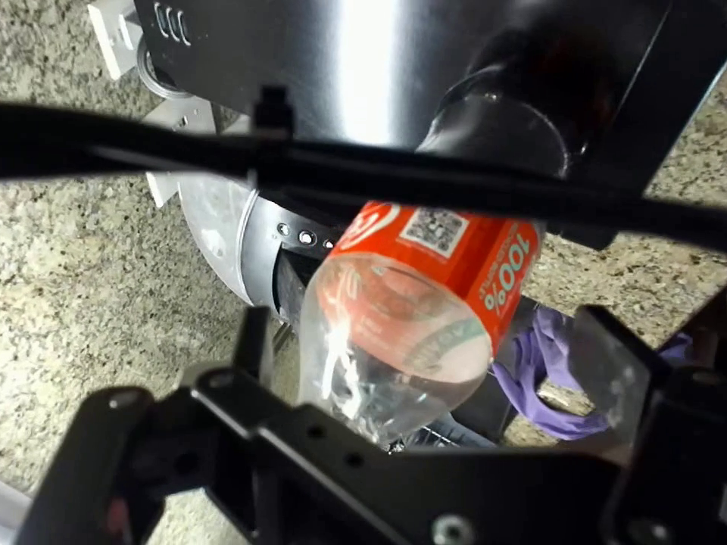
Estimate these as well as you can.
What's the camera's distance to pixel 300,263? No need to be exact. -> 48 centimetres
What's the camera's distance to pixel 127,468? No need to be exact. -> 9 centimetres
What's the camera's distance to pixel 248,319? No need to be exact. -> 14 centimetres
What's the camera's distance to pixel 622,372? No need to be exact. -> 14 centimetres
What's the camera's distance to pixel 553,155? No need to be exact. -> 24 centimetres
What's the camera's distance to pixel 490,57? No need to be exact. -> 28 centimetres
